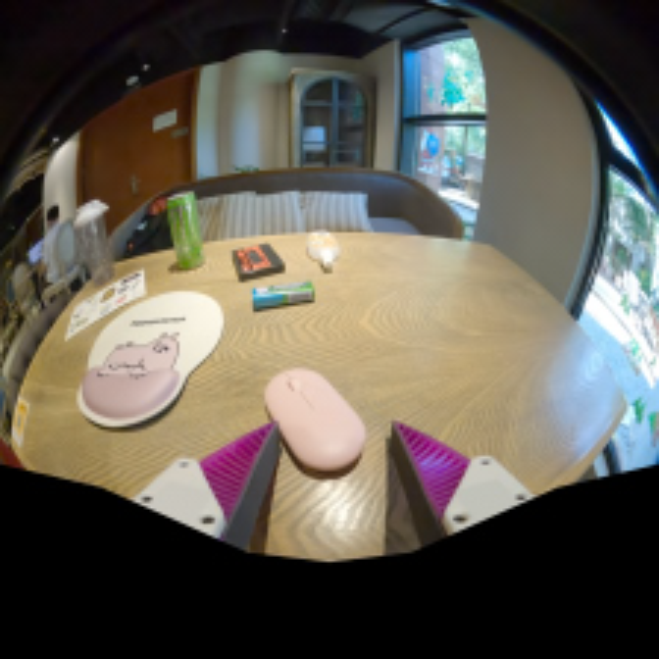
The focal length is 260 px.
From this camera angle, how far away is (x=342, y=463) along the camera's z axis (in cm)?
16.2

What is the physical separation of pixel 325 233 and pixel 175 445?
0.46 m

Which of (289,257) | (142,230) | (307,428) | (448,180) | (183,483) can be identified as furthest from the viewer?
(448,180)

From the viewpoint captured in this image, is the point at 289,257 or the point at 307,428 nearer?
the point at 307,428

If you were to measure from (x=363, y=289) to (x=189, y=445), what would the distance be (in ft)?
1.01

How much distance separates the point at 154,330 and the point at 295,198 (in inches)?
46.07

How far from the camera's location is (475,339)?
294mm

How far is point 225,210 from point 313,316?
3.666 ft

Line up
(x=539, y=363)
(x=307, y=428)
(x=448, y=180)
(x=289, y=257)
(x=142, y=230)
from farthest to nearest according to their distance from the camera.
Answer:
(x=448, y=180) → (x=142, y=230) → (x=289, y=257) → (x=539, y=363) → (x=307, y=428)

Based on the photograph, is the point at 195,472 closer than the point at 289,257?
Yes

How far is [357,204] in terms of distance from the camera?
121.3cm

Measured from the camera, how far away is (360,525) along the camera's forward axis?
0.14 meters

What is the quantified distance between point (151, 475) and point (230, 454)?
0.422 feet

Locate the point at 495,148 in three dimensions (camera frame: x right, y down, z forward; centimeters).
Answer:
(80.7, -87.7, 79.6)

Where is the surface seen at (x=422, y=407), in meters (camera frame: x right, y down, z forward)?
(0.085, 0.073, 0.221)

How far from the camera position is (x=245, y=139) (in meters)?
2.09

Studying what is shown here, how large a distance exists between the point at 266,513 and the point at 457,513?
0.465 feet

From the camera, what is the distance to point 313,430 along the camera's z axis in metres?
0.18

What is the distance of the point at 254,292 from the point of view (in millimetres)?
331

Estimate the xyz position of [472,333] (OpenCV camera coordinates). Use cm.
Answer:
(18.7, 0.7, 30.3)

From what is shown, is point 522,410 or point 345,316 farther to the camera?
point 345,316

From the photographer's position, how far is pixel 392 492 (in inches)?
6.29

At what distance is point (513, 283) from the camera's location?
1.415 ft
